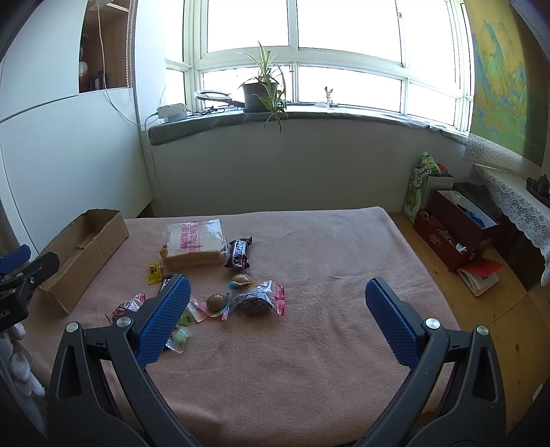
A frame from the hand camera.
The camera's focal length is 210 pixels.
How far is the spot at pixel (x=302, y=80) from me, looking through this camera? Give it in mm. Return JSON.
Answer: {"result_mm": 1264}
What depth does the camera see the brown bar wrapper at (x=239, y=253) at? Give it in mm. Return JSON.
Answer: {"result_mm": 330}
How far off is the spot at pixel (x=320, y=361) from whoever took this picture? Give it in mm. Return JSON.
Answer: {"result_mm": 191}
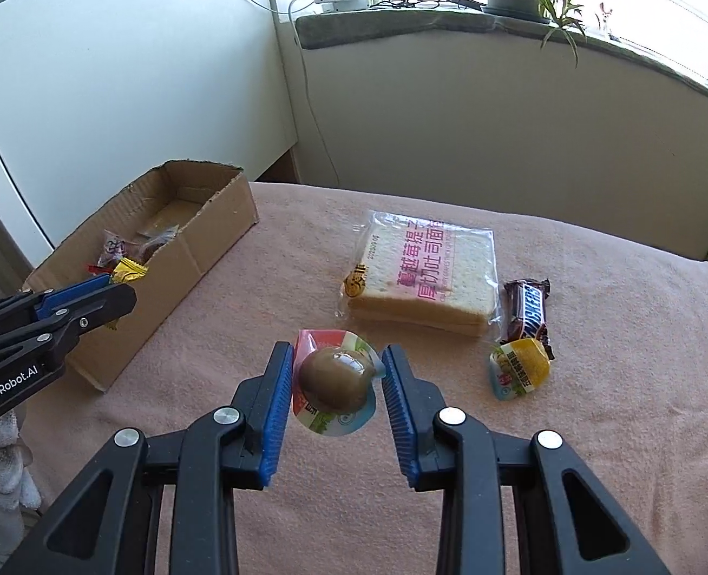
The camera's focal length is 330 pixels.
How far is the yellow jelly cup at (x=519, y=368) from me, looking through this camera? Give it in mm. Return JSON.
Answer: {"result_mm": 193}
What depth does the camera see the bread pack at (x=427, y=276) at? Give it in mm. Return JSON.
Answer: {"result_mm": 231}
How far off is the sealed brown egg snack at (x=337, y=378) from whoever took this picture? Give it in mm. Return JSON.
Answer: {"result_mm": 111}
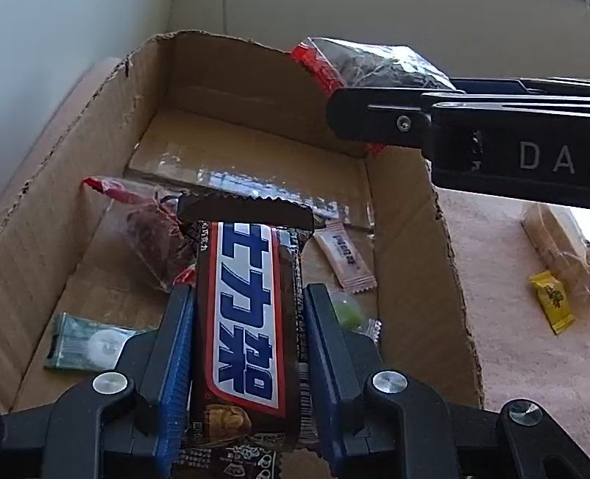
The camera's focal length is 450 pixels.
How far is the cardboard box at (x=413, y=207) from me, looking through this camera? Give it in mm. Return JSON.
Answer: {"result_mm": 236}
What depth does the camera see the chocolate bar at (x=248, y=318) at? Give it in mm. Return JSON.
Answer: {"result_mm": 108}
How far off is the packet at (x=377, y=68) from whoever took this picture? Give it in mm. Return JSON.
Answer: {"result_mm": 160}
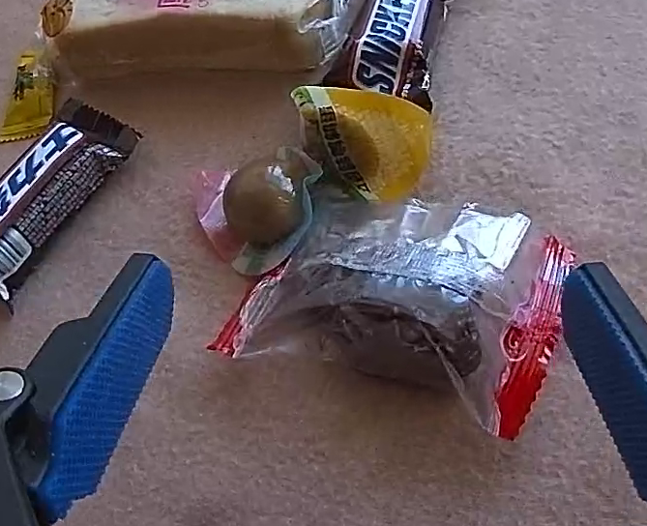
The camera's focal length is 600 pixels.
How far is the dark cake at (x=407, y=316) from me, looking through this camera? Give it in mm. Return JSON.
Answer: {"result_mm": 129}
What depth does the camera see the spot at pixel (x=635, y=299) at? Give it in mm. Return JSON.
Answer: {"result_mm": 145}
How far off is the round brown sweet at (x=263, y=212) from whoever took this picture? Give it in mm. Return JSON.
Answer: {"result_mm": 166}
